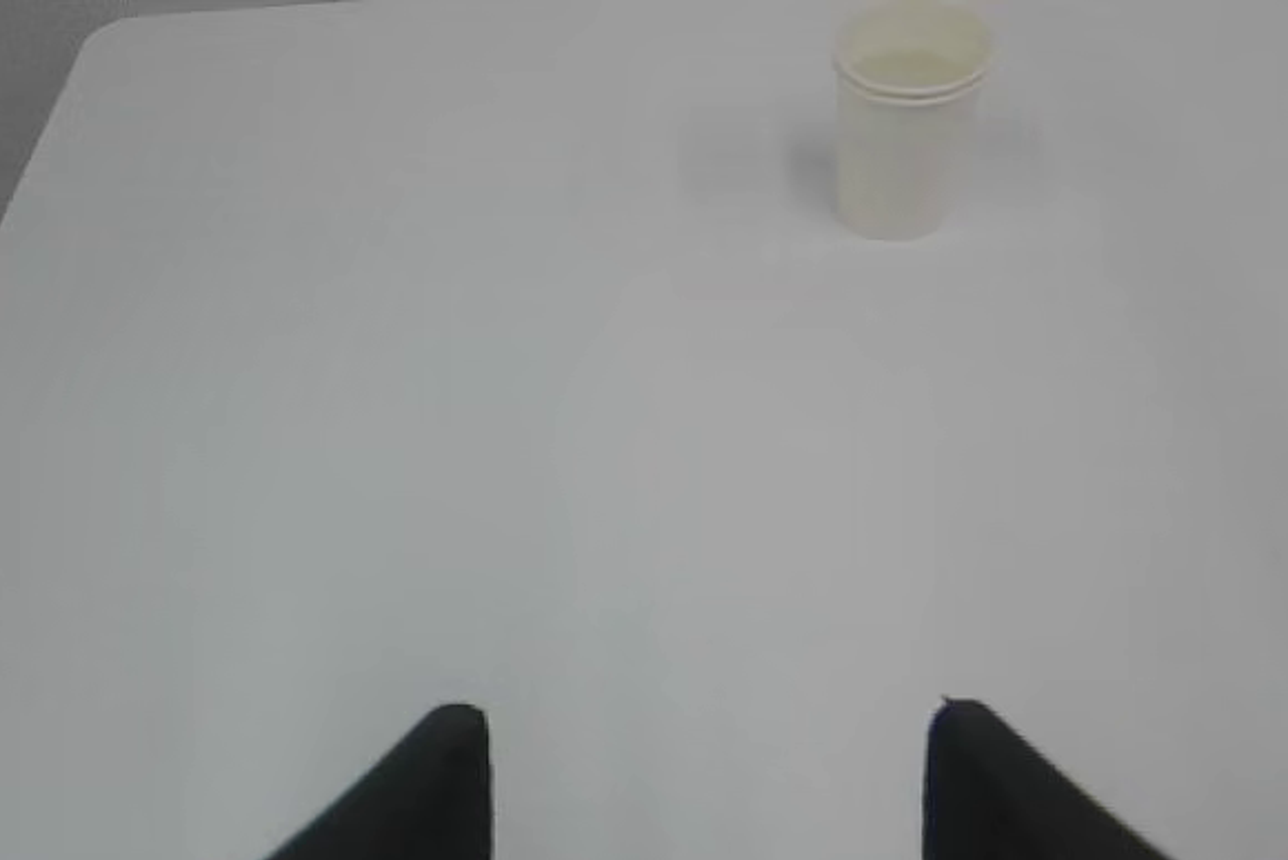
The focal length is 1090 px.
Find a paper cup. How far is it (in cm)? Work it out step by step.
Pixel: (911, 116)
Opposite edges: (838, 120), (969, 120)
Span in pixels = 969 - 838 = 131 px
Actual span ≈ 4.8 cm
Distance = focal length * actual span / span in pixels = 1090 * 4.8 / 131 = 39.9 cm
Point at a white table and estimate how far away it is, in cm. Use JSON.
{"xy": [647, 510], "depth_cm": 37.5}
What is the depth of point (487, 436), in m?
0.399
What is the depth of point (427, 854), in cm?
9.6
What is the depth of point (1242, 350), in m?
0.405
